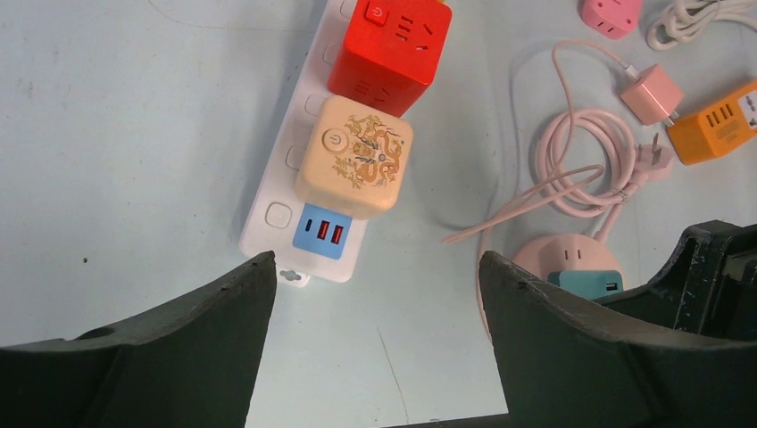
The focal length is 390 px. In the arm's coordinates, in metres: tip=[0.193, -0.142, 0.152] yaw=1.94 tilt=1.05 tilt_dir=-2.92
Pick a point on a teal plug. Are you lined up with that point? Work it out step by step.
Teal plug: pixel (592, 284)
Spot straight below the gripper: (334, 270)
Error right in the image ≈ 0.182 m
Error up in the image ≈ -0.010 m
Image right, in the arm's axes = (cos(yaw), sin(yaw)) = (cos(1.94), sin(1.94)) = (-0.361, 0.933)
Image up, in the arm's axes = (-sin(yaw), cos(yaw)) = (-0.933, -0.361)
Move = error right · image right + error up · image up = 0.182 · (-0.361, 0.933) + (-0.010) · (-0.933, -0.361) = (-0.056, 0.173) m
Target = tip + move = (0.193, -0.142) + (-0.056, 0.173) = (0.137, 0.031) m
Distance to move = √((-0.056)² + 0.173²) = 0.182 m
Lined up (within 0.02 m)? 0.182 ≥ 0.02, so no
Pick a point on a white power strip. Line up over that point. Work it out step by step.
White power strip: pixel (269, 231)
Spot straight below the gripper: (334, 270)
Error right in the image ≈ -0.044 m
Error up in the image ≈ 0.026 m
Image right, in the arm's axes = (cos(yaw), sin(yaw)) = (cos(1.94), sin(1.94)) = (-0.361, 0.933)
Image up, in the arm's axes = (-sin(yaw), cos(yaw)) = (-0.933, -0.361)
Move = error right · image right + error up · image up = -0.044 · (-0.361, 0.933) + 0.026 · (-0.933, -0.361) = (-0.008, -0.050) m
Target = tip + move = (0.193, -0.142) + (-0.008, -0.050) = (0.185, -0.192) m
Distance to move = √((-0.008)² + (-0.050)²) = 0.051 m
Lined up before moving (within 0.02 m)? 0.051 ≥ 0.02, so no
